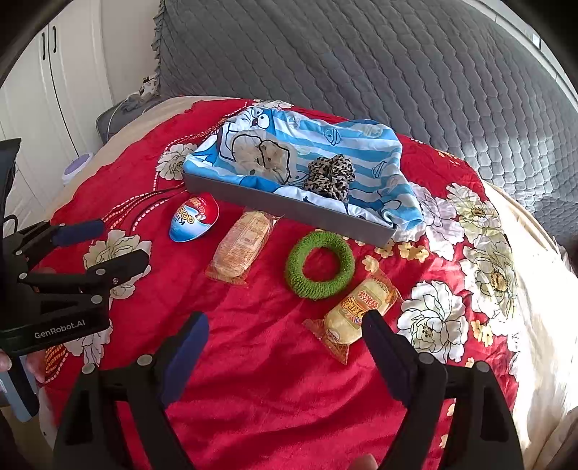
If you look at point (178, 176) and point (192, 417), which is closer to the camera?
point (192, 417)

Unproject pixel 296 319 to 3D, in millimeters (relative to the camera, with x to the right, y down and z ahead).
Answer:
(9, 64, 209)

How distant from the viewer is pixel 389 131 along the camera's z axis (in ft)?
1.06

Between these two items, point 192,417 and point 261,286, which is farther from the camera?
point 261,286

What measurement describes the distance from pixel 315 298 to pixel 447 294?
6.55 inches

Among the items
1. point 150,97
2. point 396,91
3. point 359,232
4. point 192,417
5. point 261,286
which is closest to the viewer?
point 192,417

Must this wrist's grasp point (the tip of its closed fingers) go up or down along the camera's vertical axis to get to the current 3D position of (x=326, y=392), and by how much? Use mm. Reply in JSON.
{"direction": "down", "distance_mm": 86}

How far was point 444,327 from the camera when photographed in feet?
0.65

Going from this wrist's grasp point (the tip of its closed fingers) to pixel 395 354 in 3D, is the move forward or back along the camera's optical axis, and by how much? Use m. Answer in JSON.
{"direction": "back", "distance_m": 0.057}

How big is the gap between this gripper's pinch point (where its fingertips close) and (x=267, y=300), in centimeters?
9.5

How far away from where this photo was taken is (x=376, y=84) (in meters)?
0.44

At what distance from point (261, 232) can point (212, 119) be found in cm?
37.3

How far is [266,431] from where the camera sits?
5.58 inches

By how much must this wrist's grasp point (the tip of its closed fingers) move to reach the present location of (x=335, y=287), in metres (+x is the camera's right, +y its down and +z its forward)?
(0.046, -0.002, 0.086)

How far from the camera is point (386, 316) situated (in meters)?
0.20

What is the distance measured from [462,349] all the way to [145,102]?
1228 mm

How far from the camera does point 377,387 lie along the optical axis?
17.1 centimetres

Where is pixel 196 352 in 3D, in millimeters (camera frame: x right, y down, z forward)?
(-42, 46, 89)

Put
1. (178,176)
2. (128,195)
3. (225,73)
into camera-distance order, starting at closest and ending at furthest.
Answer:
(128,195) < (178,176) < (225,73)

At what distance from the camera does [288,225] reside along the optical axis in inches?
10.94

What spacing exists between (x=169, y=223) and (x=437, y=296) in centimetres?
35.8

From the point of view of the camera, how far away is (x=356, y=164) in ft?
1.14

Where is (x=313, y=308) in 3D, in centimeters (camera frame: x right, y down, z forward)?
(2.6, 5.5, 21.4)

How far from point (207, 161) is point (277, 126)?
0.552 ft

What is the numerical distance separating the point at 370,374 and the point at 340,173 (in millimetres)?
243

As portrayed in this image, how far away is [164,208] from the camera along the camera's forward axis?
29.1 cm
